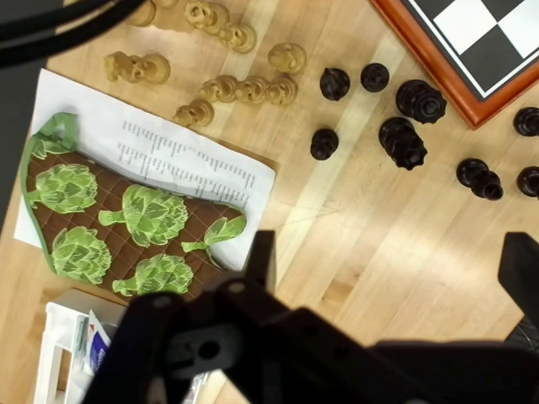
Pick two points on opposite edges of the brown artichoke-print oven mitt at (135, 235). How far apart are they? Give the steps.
True size ≈ 23.5 cm
Edge pixels: (20, 168), (210, 278)
Apparent size = √((210 - 20)² + (278 - 168)²) = 220 px
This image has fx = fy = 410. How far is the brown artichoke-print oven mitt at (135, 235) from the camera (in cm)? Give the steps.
Depth = focal length · true size / apparent size = 410 · 23.5 / 220 = 43.8 cm
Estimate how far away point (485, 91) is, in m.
0.383
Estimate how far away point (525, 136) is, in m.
0.408
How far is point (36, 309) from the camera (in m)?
0.536
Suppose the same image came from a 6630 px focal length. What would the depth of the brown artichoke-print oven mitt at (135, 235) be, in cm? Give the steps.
Depth = focal length · true size / apparent size = 6630 · 23.5 / 220 = 708.2 cm
